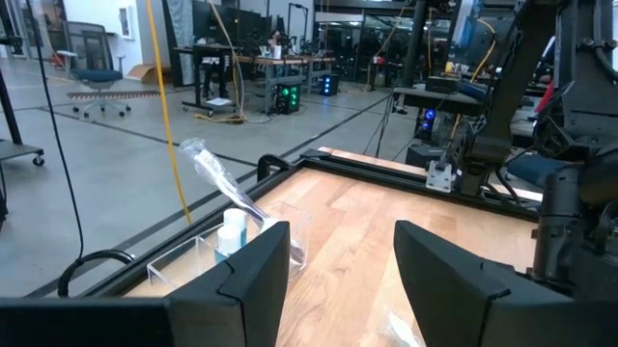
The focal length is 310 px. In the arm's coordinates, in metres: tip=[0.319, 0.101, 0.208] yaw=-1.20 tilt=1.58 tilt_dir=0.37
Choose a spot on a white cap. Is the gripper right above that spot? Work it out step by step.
White cap: at (228, 232)
Spot straight below the gripper: below the image
Offset right in the image ~ -0.088 m
Offset up in the image ~ 0.189 m
Image right, in the arm's axes = (cos(yaw), sin(yaw)) = (cos(-1.20), sin(-1.20)) = (0.362, -0.932)
Image up, in the arm's axes = (-sin(yaw), cos(yaw)) = (0.932, 0.362)
Move = offset right * image right + offset up * image up = -0.088 * (0.362, -0.932) + 0.189 * (0.932, 0.362) = (0.144, 0.150) m
New position = tip + move = (0.319, 0.101) + (0.144, 0.150) = (0.463, 0.251) m
Distance to move = sqrt(0.144**2 + 0.150**2) = 0.208 m
Lined up (within 0.02 m)? 0.208 >= 0.02, so no
